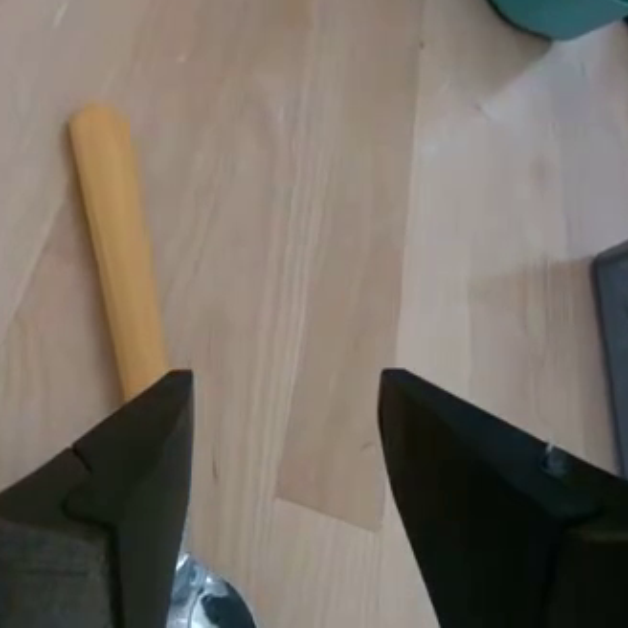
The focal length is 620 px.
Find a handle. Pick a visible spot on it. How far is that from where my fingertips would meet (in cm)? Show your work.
Where the fingertips would meet: pixel (287, 392), depth ≈ 10.9 cm
Handle: pixel (104, 156), depth ≈ 18.1 cm
Ahead = object depth - fingertip depth = 18.1 - 10.9 = 7.2 cm
Right of the fingertips ≈ -4.6 cm
Down from the fingertips ≈ -5.6 cm
Total distance = √(ahead² + right² + down²) = √(7.2² + (-4.6)² + (-5.6)²) = 10.2 cm
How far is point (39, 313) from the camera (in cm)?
16.2
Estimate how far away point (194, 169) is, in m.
0.21
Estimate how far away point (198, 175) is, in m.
0.21
